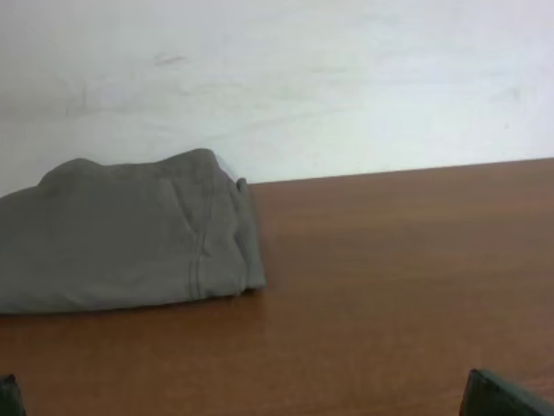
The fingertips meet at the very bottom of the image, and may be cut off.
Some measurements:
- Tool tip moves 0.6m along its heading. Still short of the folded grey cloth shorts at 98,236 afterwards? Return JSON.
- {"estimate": false}
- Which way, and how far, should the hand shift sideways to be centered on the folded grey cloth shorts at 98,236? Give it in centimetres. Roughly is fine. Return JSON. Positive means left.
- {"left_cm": 15}
